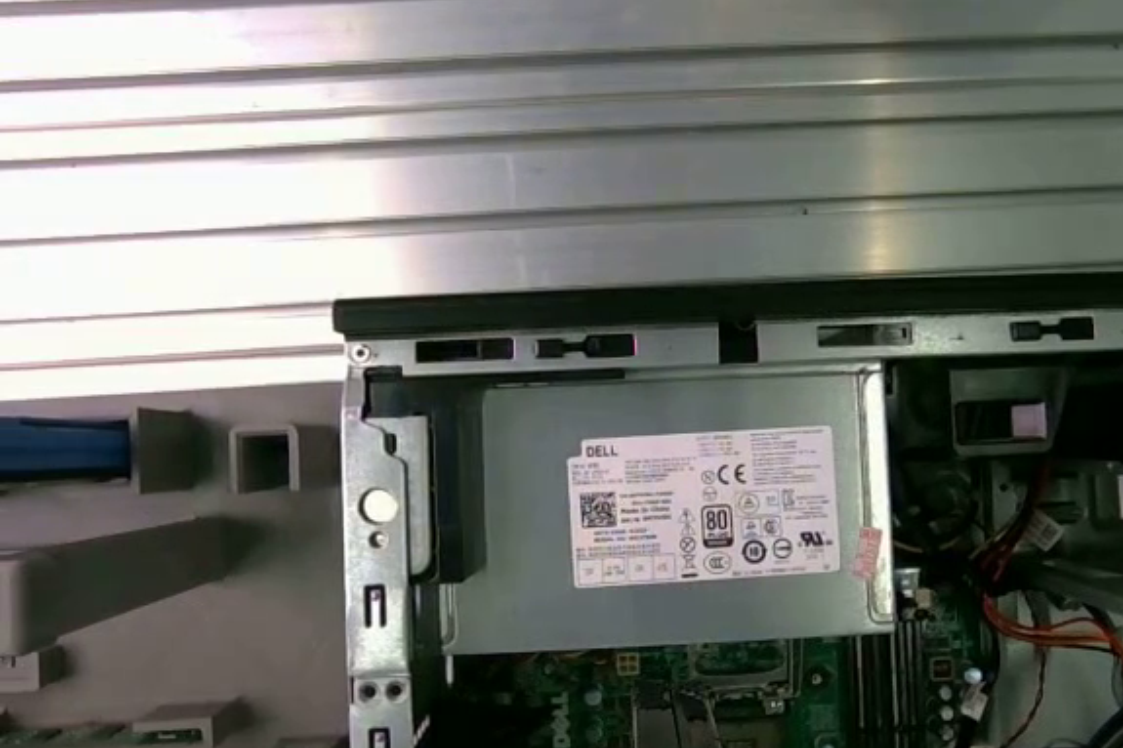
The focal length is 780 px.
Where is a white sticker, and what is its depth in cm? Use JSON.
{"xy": [717, 504], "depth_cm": 22.3}
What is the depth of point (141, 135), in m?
0.38
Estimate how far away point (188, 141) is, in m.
0.38
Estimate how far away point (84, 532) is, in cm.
36.7
